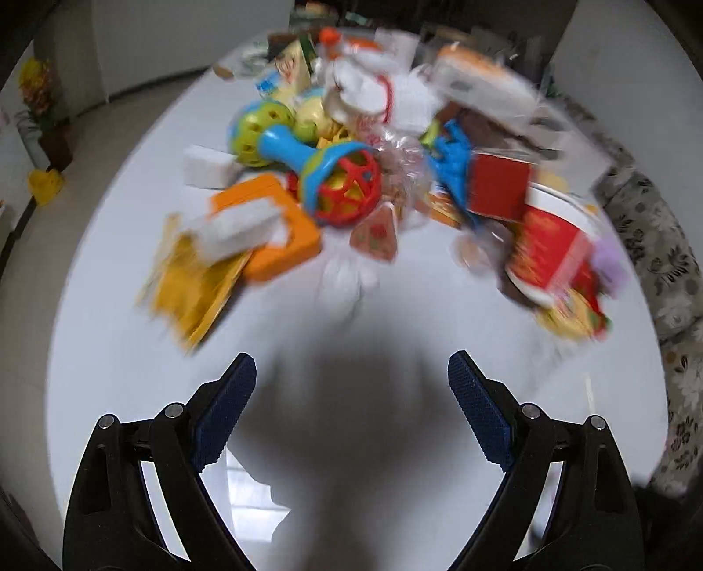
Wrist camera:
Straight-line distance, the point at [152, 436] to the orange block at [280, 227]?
about 5.5 inches

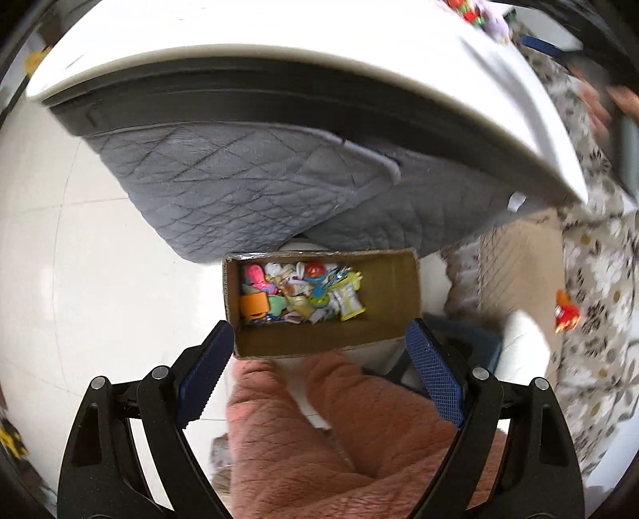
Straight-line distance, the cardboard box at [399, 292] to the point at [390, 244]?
about 5.5 inches

